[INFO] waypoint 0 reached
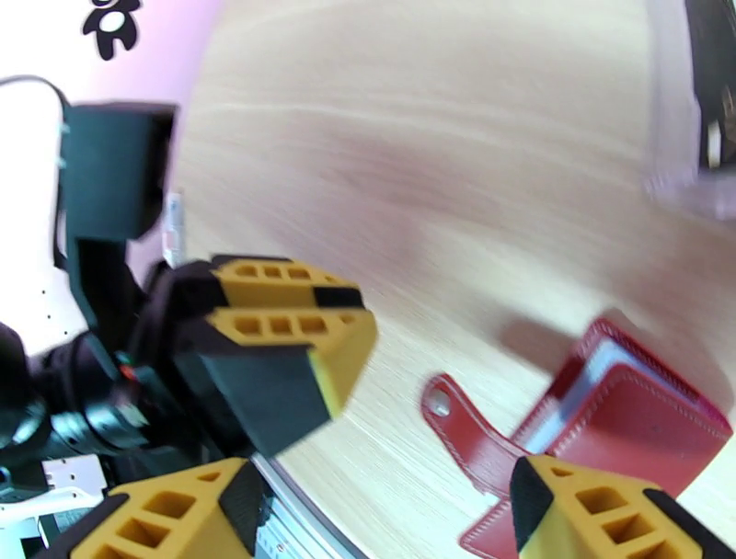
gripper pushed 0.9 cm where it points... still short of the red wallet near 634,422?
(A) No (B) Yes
(B) Yes
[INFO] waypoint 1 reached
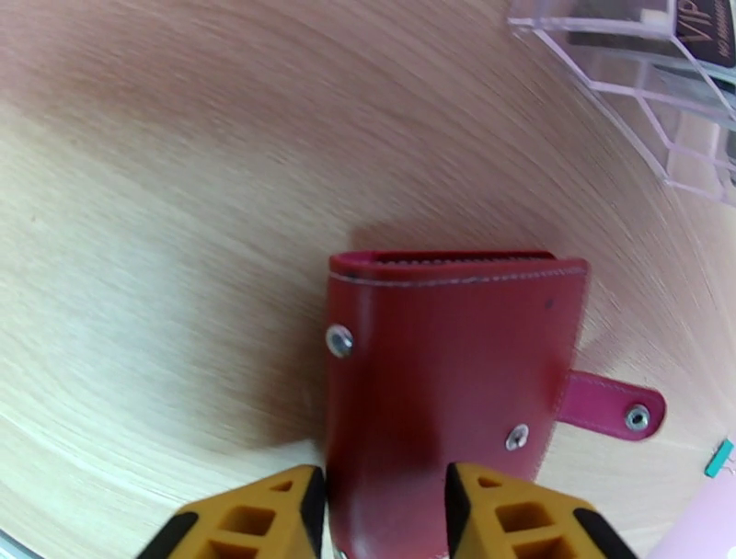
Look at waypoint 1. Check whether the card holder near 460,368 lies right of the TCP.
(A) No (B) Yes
(B) Yes
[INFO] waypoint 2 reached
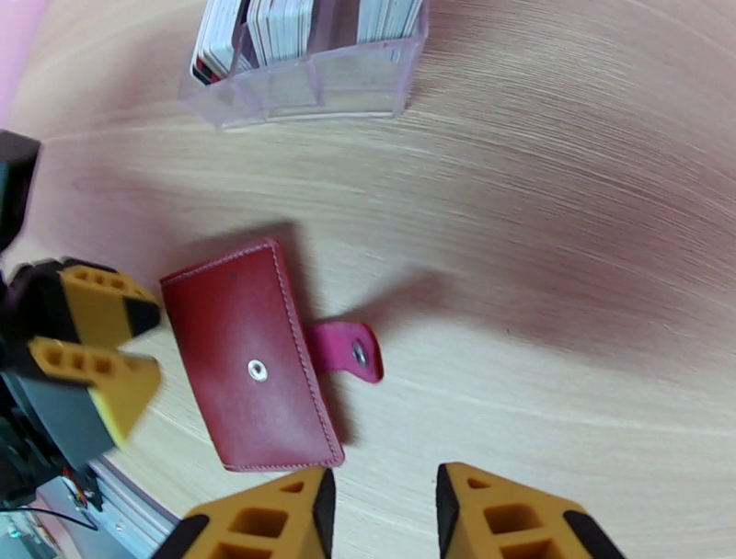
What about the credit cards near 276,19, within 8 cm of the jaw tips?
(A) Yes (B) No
(B) No
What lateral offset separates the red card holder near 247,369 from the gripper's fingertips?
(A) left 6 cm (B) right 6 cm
(A) left 6 cm
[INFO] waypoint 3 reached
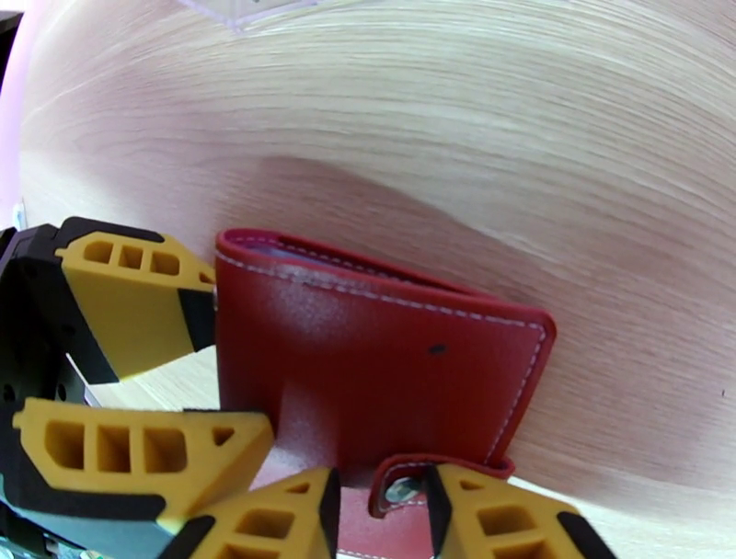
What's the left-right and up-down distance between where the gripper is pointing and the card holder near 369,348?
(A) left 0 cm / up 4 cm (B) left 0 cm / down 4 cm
(A) left 0 cm / up 4 cm
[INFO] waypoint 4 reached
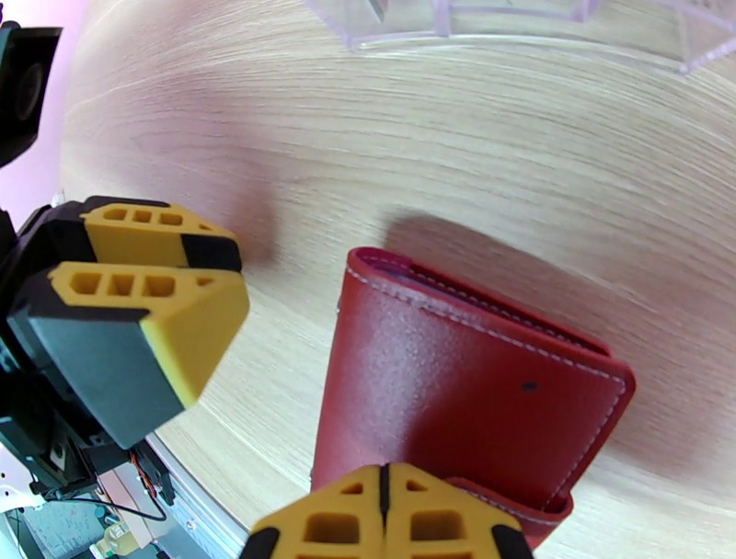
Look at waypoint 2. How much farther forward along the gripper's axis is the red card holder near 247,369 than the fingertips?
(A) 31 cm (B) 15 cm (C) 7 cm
(C) 7 cm
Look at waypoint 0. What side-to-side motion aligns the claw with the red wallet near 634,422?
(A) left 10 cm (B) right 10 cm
(B) right 10 cm
